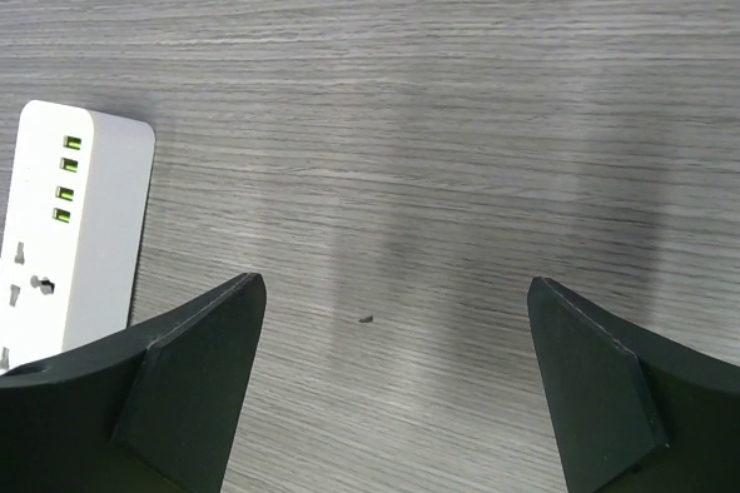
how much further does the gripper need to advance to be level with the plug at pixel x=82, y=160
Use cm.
Roughly 6.9 centimetres.
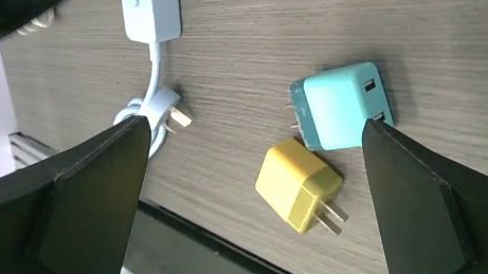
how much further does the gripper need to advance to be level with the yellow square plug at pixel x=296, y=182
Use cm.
Roughly 2.7 centimetres.
